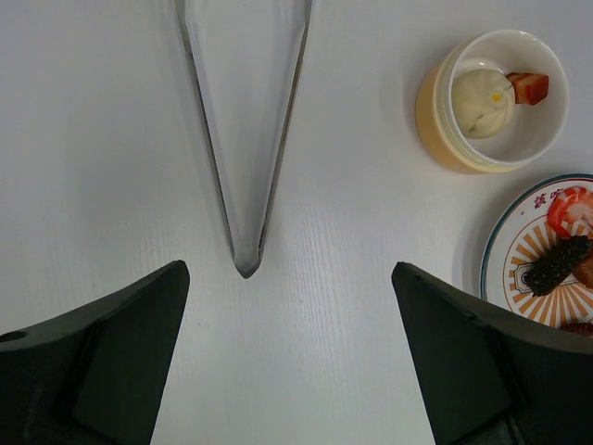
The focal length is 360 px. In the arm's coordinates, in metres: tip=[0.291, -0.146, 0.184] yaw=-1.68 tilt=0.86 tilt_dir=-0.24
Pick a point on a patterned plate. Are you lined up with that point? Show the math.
Patterned plate: pixel (522, 235)
Going straight down, the gripper lands at: (266, 245)
Offset right in the image ≈ 0.249 m
Offset up in the image ≈ 0.010 m
Image right, in the arm's axes = (cos(yaw), sin(yaw)) = (cos(-1.68), sin(-1.68)) = (-0.109, -0.994)
Image up, in the arm's axes = (-sin(yaw), cos(yaw)) = (0.994, -0.109)
Move = offset right × image right + offset up × image up = 0.249 × (-0.109, -0.994) + 0.010 × (0.994, -0.109) = (-0.017, -0.249) m
Target = tip + move = (0.291, -0.146) + (-0.017, -0.249) = (0.274, -0.395) m
Distance to move = √((-0.017)² + (-0.249)²) = 0.250 m
Lined up (within 0.02 m)? 0.250 ≥ 0.02, so no
